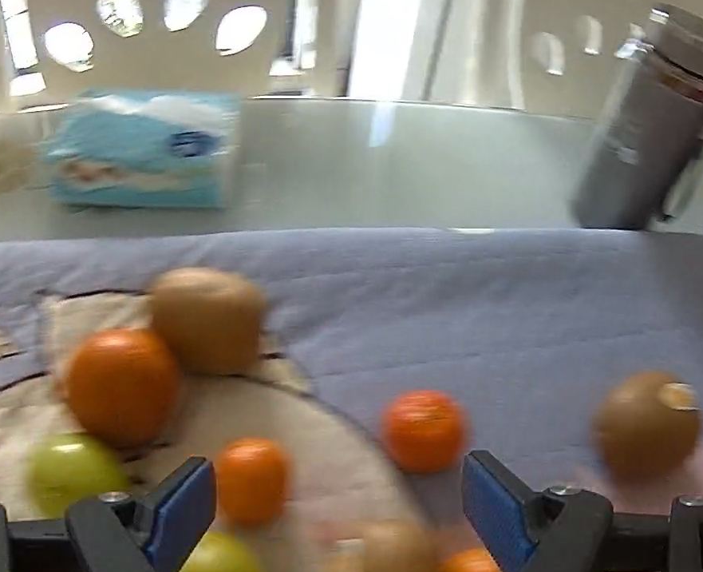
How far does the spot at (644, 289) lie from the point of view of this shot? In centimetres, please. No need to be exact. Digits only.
39
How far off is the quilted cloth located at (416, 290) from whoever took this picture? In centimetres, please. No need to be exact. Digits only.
36
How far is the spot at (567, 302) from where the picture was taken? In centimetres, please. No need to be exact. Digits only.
37
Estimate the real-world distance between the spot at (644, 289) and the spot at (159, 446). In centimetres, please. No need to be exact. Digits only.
33
